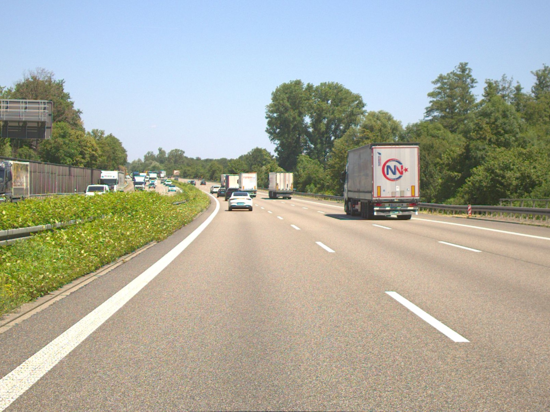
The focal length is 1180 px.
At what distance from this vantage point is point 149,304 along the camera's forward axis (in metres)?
15.8

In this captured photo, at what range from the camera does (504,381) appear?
9429mm

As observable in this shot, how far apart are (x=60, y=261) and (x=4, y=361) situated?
959cm

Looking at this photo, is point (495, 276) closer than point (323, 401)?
No

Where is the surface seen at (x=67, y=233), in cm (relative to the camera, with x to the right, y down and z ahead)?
(-441, 58, 2496)

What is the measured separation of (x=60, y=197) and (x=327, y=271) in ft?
31.3

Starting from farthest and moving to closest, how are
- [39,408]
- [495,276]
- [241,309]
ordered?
[495,276]
[241,309]
[39,408]

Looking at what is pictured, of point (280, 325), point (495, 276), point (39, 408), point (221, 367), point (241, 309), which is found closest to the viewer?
point (39, 408)

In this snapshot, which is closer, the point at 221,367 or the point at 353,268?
the point at 221,367

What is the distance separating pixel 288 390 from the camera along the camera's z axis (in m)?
8.94

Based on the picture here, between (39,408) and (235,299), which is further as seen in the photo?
(235,299)

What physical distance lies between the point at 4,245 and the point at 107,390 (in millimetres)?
11686

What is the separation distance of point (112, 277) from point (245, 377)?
11.1m

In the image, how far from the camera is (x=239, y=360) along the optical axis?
34.6 feet

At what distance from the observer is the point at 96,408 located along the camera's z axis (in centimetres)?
824

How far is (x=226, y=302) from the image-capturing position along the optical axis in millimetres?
15987

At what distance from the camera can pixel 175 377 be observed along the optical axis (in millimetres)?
9522

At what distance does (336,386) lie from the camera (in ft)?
30.2

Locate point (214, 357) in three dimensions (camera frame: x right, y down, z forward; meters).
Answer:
(-0.55, 1.37, 10.71)

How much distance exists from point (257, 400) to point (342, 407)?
2.33 feet

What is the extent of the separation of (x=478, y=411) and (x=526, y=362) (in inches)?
99.0

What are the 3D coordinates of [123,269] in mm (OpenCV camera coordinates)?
(-2872, 1203, 22379)

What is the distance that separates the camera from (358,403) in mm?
8445
